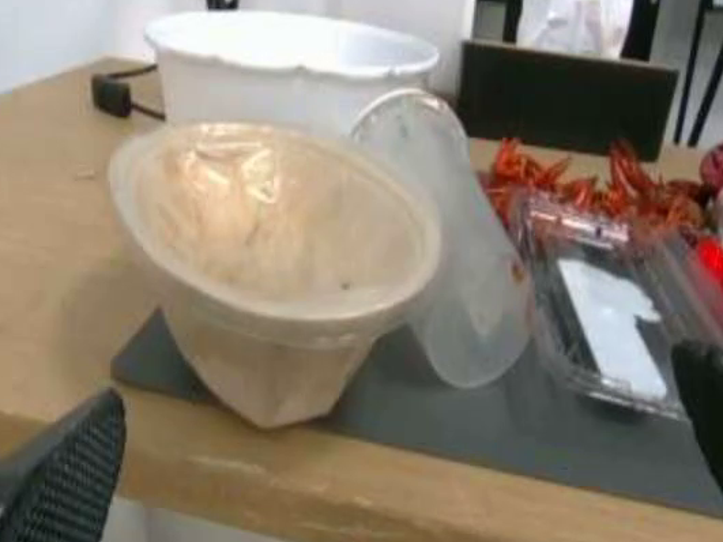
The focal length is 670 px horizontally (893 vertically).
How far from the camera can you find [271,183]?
1.212ft

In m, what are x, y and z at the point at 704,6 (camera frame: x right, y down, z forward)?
(1.131, -0.650, 2.265)

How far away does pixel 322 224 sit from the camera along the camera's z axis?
13.81 inches

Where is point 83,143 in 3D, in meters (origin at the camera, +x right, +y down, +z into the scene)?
(-0.241, -0.082, 0.574)

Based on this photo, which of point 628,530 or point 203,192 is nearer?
point 628,530

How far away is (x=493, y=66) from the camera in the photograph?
70.2cm

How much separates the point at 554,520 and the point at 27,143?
19.50 inches

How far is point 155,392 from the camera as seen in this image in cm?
28.6

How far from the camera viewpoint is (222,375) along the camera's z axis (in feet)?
0.853

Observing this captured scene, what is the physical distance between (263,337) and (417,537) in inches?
3.28

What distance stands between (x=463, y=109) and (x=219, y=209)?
41.7 cm

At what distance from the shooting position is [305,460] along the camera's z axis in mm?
260

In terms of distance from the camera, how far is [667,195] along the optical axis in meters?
0.506

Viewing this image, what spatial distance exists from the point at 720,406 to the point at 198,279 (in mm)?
162

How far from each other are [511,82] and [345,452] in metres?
0.509

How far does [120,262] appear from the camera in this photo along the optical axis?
39.1 centimetres

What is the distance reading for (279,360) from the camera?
240 mm

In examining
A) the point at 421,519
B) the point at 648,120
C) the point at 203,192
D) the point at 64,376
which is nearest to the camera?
the point at 421,519

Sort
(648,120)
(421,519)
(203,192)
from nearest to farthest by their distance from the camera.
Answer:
(421,519) < (203,192) < (648,120)

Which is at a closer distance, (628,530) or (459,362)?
(628,530)

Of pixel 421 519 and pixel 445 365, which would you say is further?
pixel 445 365

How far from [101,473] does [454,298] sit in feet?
0.695

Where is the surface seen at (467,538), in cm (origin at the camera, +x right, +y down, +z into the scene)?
(3.9, 7.4, 23.9)
